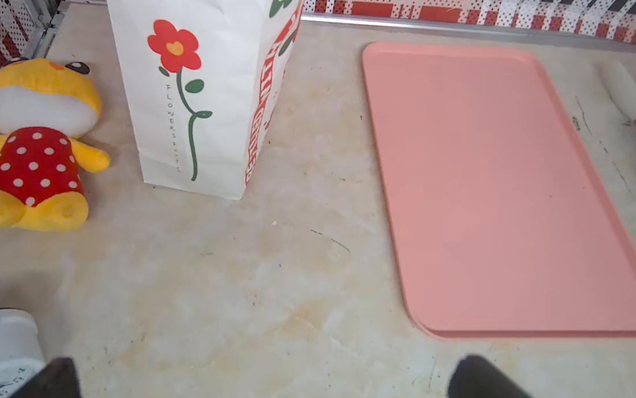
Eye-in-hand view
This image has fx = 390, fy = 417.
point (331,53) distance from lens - 56 cm
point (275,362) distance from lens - 37 cm
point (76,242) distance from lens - 38 cm
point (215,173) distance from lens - 38 cm
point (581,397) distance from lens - 41 cm
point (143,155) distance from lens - 37 cm
